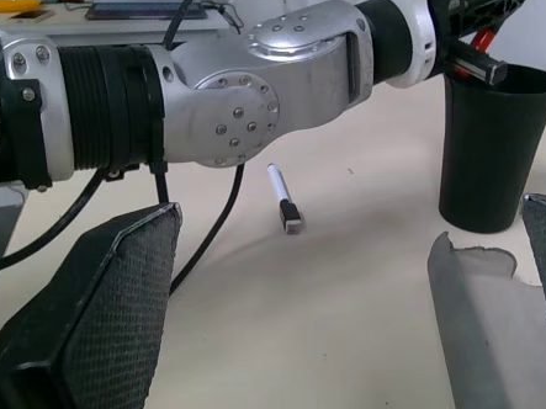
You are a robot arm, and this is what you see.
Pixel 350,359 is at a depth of 25.7 cm.
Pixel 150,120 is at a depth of 21.8 cm.
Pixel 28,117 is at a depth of 19.5 cm.
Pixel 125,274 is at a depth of 7.5 cm.
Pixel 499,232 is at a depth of 36.2 cm.
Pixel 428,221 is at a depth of 37.4 cm.
